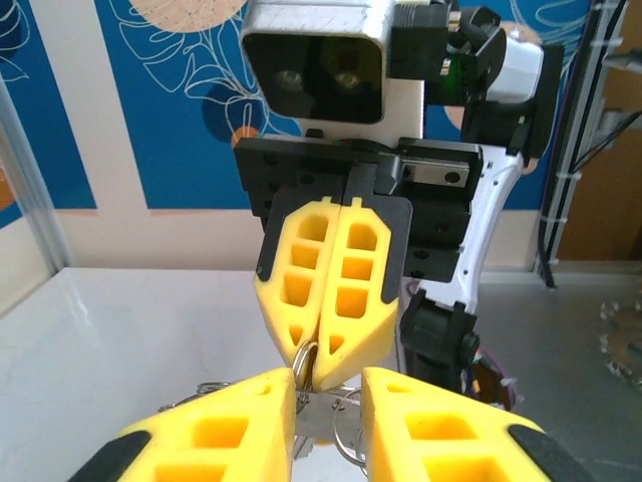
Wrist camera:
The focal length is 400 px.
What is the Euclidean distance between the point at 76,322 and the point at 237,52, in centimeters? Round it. About 55 cm apart.
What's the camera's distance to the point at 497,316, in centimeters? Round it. Around 66 cm.
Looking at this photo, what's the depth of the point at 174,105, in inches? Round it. About 28 in from the camera.
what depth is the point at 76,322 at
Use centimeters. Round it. 69 cm from the camera.
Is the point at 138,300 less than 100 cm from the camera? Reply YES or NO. YES
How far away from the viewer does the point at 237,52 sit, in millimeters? About 655 mm from the camera.
